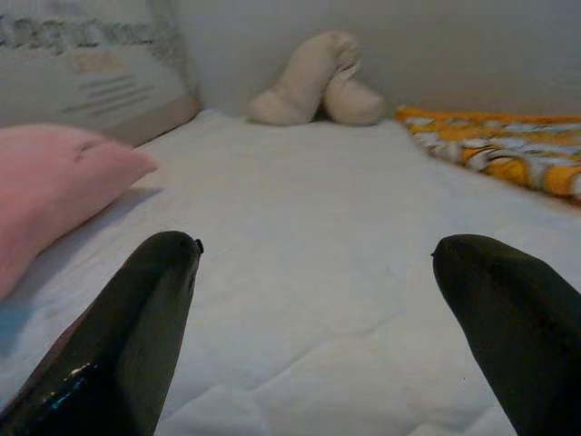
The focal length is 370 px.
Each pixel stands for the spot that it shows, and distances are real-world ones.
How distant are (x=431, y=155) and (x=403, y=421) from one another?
75.0 centimetres

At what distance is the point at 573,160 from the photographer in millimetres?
886

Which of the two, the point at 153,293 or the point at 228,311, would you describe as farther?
the point at 228,311

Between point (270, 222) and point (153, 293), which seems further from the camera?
point (270, 222)

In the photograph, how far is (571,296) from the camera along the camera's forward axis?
66 mm

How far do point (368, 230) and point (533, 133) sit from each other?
906 millimetres

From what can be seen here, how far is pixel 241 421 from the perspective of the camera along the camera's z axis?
13.50 inches

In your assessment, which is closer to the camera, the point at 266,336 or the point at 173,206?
the point at 266,336

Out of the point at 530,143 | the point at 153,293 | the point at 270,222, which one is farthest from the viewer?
the point at 530,143

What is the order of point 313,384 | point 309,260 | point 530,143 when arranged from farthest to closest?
point 530,143
point 309,260
point 313,384

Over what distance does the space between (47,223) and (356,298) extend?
38.8cm

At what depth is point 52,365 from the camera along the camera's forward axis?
0.057 metres

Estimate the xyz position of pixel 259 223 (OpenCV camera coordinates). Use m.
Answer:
(-0.050, 0.014, 0.606)

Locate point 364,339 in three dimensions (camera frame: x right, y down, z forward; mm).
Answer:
(79, 130, 387)

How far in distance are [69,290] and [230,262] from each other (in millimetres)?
197

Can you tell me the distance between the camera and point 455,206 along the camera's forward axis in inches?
26.26

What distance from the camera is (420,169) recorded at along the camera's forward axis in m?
0.855

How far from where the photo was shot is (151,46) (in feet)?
3.702

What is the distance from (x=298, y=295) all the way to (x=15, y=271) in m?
0.315

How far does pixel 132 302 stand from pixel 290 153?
0.915 meters

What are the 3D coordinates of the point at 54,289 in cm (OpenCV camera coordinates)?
(-28.8, 9.1, 45.2)

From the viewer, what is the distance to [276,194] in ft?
2.350

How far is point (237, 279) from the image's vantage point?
0.471 metres
